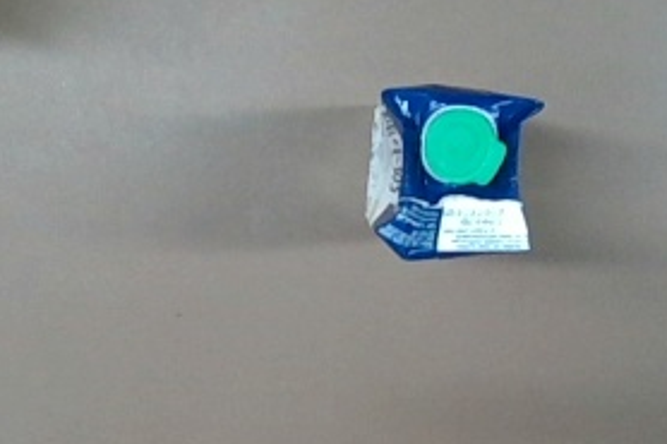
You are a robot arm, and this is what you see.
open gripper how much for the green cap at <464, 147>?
3.3cm

